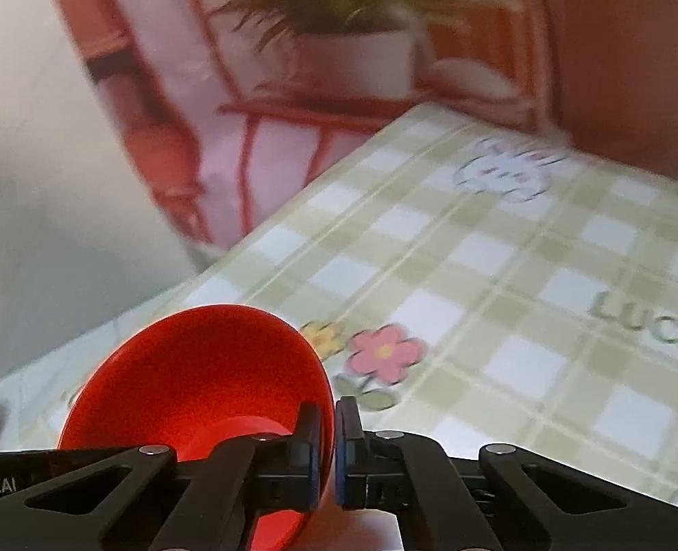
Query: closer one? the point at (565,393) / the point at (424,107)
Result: The point at (565,393).
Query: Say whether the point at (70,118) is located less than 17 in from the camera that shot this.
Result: No.
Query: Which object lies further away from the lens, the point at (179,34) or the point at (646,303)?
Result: The point at (179,34).
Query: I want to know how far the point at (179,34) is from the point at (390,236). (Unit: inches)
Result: Approximately 17.2 in.
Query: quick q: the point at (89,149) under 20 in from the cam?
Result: No.
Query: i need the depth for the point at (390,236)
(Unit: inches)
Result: Approximately 13.8 in.
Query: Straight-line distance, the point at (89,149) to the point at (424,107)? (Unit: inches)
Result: Approximately 29.6 in.
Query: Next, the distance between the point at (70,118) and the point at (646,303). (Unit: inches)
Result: Approximately 39.8 in.
